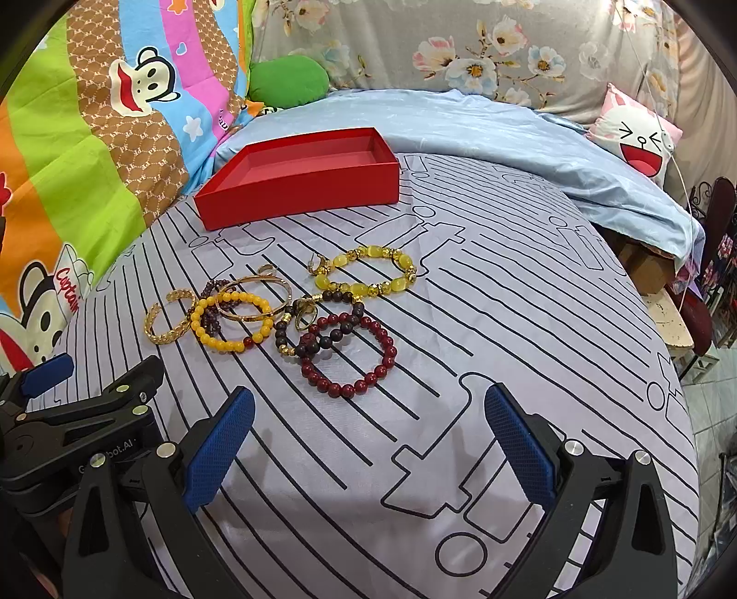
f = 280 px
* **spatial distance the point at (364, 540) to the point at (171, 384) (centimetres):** 16.1
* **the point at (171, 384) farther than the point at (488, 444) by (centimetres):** 3.0
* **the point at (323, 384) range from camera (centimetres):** 16.2
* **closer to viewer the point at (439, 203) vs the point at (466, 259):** point at (466, 259)
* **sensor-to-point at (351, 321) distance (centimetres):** 18.5
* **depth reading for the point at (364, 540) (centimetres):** 10.3
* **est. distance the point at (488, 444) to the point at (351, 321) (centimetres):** 11.4
